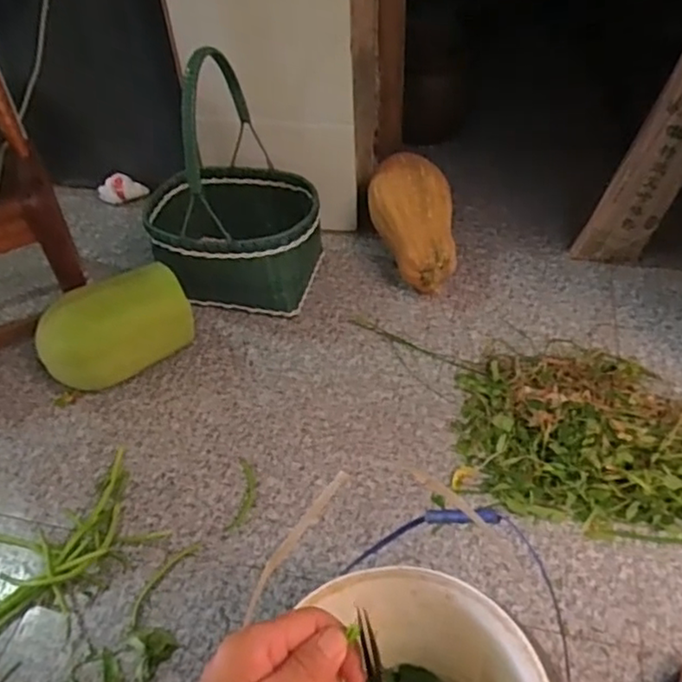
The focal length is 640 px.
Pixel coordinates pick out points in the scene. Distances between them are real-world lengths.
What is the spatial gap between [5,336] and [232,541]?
1.916 ft

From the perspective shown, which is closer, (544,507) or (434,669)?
(434,669)

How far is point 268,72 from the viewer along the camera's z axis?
1158 millimetres

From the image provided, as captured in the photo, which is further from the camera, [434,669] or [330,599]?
[434,669]

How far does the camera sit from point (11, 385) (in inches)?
43.59

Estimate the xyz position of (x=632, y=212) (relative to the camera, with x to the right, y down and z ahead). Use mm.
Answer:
(534, -236, 1169)

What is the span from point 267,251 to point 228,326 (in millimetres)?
178

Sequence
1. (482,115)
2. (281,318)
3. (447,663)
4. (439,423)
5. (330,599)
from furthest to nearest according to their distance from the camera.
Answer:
1. (482,115)
2. (281,318)
3. (439,423)
4. (447,663)
5. (330,599)

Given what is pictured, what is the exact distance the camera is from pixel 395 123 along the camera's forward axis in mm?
1365

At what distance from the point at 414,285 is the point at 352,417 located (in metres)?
0.293

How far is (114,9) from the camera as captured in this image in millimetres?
1210

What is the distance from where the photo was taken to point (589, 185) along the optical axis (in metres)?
1.367

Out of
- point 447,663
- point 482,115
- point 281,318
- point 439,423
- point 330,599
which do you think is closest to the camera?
point 330,599

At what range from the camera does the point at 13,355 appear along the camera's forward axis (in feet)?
3.700

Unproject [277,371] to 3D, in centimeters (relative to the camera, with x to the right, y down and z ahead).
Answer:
(-11.1, 5.4, 111.8)

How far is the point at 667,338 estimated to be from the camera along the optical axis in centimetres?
110.7

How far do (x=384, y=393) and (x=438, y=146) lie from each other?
2.415ft

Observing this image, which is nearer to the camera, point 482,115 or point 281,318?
point 281,318

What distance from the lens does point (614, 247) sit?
122.5 centimetres

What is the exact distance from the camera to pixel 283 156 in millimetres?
1235

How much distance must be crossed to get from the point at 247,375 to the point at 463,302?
0.426 m

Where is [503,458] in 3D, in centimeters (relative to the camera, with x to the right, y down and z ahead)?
(24.3, 17.5, 95.4)

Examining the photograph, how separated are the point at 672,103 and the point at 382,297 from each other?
58.1 centimetres
